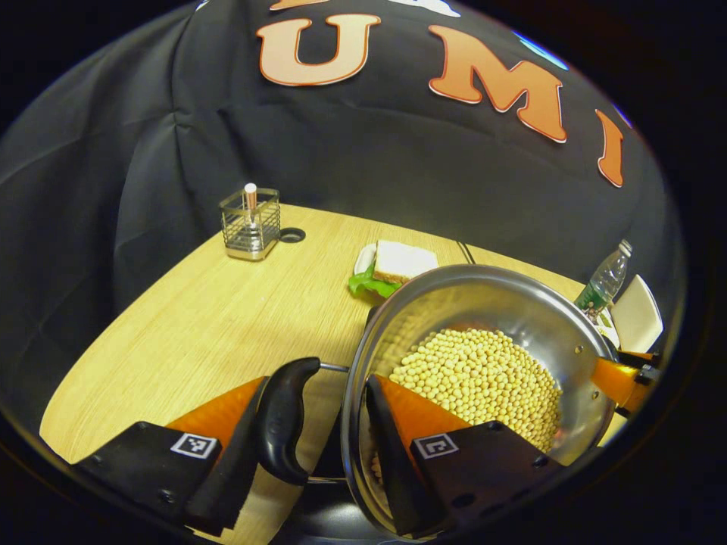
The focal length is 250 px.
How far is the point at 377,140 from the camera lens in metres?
0.350

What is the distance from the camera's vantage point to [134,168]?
0.359 metres

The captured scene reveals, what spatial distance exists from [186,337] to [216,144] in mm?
443

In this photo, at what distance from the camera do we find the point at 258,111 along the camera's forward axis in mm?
313

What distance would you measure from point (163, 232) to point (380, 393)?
74.6 cm

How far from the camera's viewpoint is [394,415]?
9.1 centimetres

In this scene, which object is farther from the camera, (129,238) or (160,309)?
(129,238)

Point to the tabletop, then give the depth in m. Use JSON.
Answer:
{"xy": [210, 325], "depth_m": 0.229}

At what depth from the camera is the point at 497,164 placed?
1.108ft

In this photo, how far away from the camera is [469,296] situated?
21.2 cm

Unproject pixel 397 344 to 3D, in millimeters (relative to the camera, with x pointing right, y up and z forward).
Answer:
(29, -66, 187)

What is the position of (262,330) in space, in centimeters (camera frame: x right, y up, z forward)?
(-11.1, -7.5, 24.3)

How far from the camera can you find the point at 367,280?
318 mm

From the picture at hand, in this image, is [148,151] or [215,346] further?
[148,151]

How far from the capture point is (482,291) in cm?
21.2

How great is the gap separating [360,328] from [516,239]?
41.7cm

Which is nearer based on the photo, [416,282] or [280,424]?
[280,424]

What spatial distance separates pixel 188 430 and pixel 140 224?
0.706 metres
